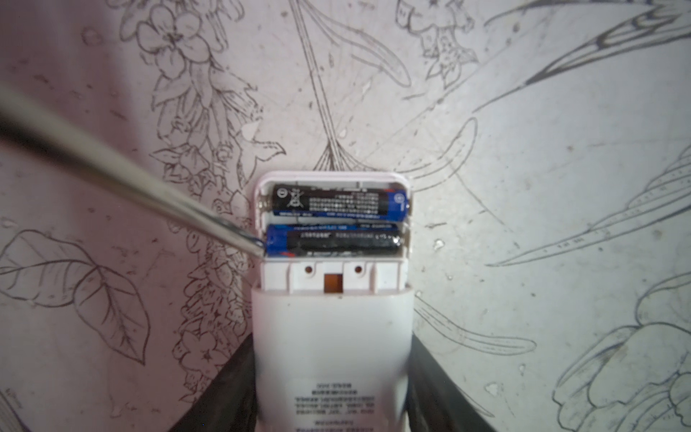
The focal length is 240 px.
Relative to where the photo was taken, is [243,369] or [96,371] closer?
[243,369]

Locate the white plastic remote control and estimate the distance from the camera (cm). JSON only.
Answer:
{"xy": [331, 325], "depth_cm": 7.5}

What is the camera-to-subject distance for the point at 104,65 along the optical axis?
0.082 meters

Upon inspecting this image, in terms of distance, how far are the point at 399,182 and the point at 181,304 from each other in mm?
93

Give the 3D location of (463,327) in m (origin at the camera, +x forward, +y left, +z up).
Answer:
(0.097, -0.053, -0.044)

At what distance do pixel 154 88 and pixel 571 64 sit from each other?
0.142 metres

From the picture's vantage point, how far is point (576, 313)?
0.096 metres

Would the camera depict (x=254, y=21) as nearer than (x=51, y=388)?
Yes

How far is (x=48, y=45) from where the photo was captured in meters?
0.081

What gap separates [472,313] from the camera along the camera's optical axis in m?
0.096

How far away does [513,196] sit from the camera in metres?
0.089

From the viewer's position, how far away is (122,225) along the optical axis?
90mm

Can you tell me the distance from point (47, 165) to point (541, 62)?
175 millimetres

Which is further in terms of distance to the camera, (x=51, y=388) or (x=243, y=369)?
(x=51, y=388)

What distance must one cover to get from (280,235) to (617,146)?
0.400ft

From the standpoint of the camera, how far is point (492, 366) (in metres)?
0.100

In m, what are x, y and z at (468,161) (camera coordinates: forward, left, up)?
(0.087, -0.049, 0.017)

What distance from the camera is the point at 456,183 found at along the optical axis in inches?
3.48
